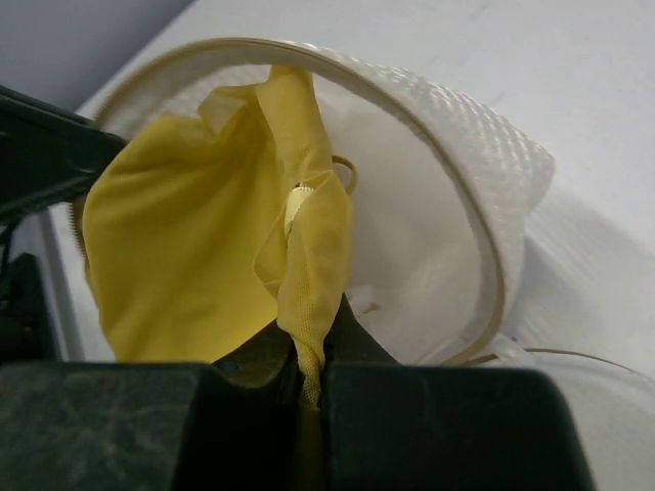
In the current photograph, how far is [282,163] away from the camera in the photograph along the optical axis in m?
0.111

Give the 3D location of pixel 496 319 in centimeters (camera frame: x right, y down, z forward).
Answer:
(8.3, 3.9, 20.7)

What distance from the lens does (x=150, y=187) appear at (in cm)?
14.0

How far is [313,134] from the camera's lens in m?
0.114

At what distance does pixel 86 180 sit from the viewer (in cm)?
13.6

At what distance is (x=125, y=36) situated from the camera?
0.495m

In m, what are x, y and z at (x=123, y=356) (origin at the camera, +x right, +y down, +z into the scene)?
(-0.080, 0.043, 0.151)

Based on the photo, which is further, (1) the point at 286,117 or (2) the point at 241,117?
(2) the point at 241,117

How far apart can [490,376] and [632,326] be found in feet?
0.717

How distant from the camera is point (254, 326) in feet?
0.497

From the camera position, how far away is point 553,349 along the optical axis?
21.0 centimetres

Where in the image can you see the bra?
(184, 257)

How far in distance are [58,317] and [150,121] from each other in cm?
31.7

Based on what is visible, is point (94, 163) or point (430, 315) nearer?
point (94, 163)

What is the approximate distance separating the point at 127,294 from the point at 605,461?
0.719 feet

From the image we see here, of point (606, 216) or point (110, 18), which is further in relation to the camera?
point (110, 18)

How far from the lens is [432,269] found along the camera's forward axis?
223mm
